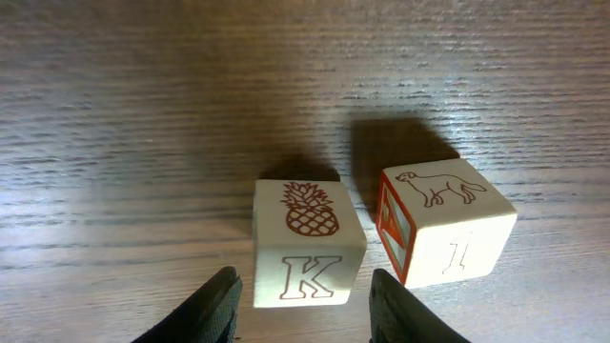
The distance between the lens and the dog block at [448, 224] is 9 cm.
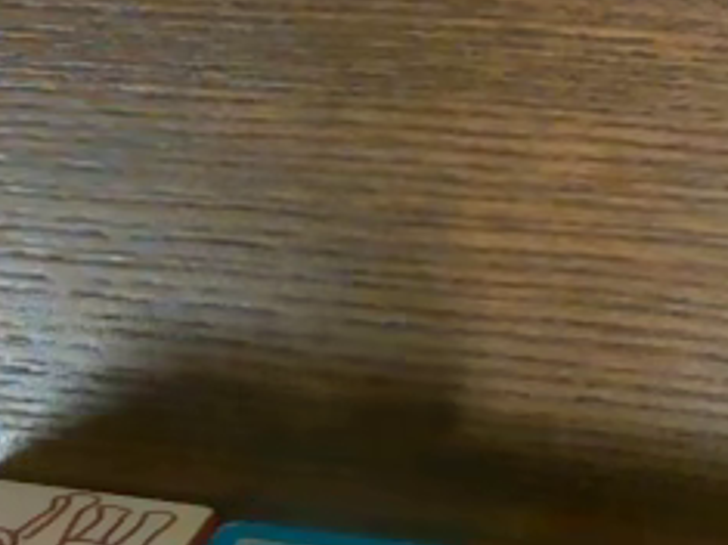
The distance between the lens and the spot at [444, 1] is 10 cm.
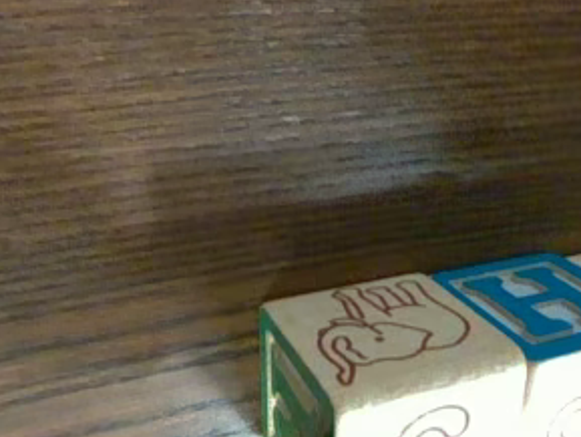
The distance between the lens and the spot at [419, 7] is 10 cm.
